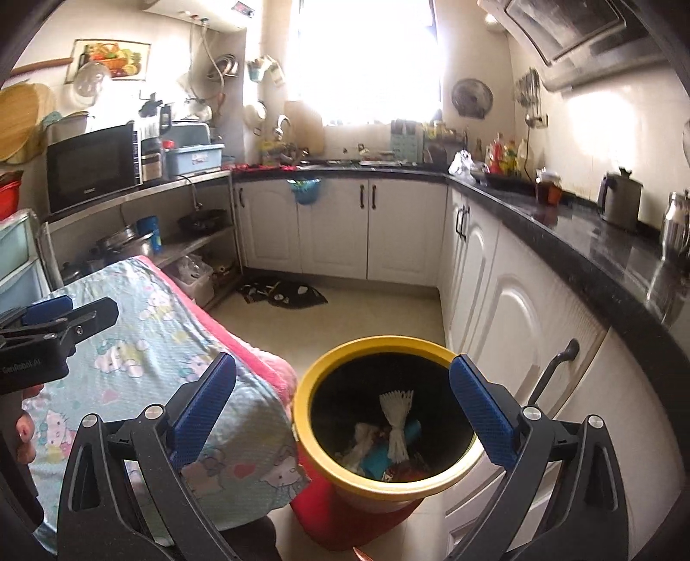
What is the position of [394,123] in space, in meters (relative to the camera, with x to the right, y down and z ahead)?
(0.368, -1.137, 1.607)

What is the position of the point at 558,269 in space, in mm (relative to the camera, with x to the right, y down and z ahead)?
(266, -18, 246)

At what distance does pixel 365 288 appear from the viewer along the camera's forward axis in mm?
1618

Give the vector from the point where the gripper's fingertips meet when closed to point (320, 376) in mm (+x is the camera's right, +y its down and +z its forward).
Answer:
(-35, 100, 243)

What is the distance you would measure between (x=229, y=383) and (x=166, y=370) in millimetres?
283

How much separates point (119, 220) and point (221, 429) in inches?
57.76

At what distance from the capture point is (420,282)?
150.2 cm

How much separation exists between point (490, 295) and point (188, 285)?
1307 millimetres

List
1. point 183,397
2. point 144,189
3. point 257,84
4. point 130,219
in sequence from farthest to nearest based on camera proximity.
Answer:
point 257,84, point 130,219, point 144,189, point 183,397

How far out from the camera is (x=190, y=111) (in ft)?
4.393

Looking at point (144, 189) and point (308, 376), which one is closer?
point (308, 376)

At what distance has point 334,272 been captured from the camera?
1620mm

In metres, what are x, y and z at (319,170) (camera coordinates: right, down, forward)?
(-0.126, -0.613, 1.347)

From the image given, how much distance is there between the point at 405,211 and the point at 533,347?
1.143 metres

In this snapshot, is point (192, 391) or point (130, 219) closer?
point (192, 391)

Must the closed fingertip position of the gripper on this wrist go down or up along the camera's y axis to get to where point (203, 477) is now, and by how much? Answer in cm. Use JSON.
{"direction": "down", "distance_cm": 16.9}

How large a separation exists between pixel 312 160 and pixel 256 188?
0.523 metres

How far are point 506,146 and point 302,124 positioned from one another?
56.20 inches

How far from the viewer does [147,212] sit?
1.238 m

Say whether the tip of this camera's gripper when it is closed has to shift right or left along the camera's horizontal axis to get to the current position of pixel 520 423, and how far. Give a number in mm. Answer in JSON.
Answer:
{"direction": "right", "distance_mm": 55}

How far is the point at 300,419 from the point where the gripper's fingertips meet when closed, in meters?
0.219

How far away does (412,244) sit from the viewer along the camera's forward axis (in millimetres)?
1409

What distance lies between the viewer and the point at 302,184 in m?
1.283

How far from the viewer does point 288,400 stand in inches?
12.13

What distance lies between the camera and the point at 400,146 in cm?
164.0

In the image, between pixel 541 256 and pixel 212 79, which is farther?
pixel 212 79

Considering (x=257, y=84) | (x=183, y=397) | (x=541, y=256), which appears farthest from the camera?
(x=257, y=84)
